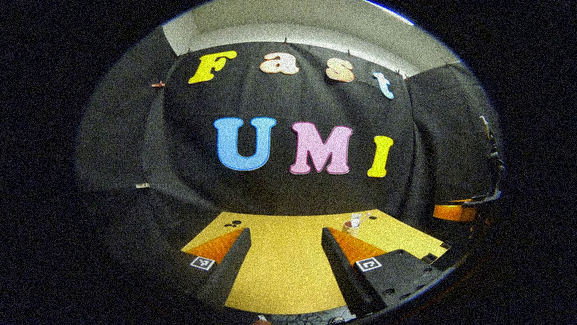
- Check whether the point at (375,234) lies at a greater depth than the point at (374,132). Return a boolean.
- False
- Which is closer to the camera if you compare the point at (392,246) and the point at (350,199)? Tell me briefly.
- The point at (392,246) is the nearer one.
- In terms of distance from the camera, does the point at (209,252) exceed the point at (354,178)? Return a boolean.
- False
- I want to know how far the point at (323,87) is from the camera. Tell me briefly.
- That's 612 mm.
